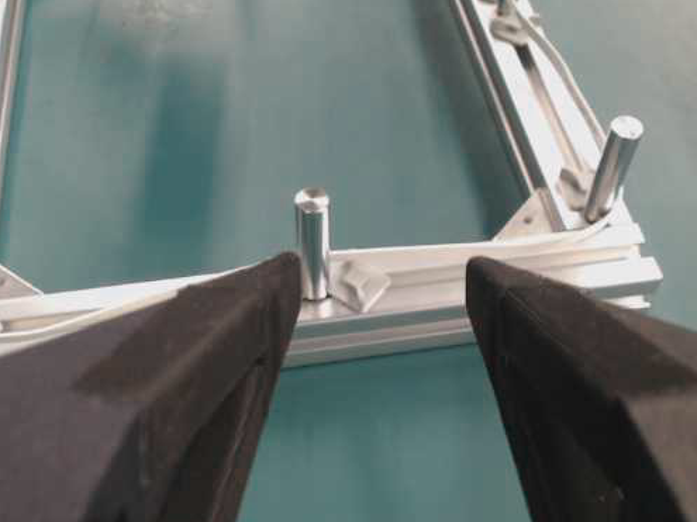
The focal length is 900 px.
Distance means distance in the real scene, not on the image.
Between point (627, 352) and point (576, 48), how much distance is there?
1.428 feet

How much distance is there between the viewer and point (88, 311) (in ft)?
1.143

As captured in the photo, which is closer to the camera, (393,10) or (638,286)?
(638,286)

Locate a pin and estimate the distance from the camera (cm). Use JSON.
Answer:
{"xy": [310, 241], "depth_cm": 32.0}

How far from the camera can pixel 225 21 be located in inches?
19.96

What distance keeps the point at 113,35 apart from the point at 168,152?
0.102 meters

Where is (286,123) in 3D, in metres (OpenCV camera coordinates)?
(-0.031, -0.070, 0.454)

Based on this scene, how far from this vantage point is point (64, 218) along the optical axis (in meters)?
0.411

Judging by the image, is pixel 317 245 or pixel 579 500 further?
pixel 317 245

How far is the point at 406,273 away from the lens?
357 mm

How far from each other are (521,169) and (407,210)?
58 millimetres

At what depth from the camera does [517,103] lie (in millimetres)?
431

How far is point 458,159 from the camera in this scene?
44.0 cm

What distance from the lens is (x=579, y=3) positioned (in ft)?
1.719

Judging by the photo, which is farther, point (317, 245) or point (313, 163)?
point (313, 163)

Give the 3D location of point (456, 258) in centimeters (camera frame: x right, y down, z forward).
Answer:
(4.4, -0.1, 36.3)

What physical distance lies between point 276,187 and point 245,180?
0.016 m

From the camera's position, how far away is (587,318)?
0.354 feet
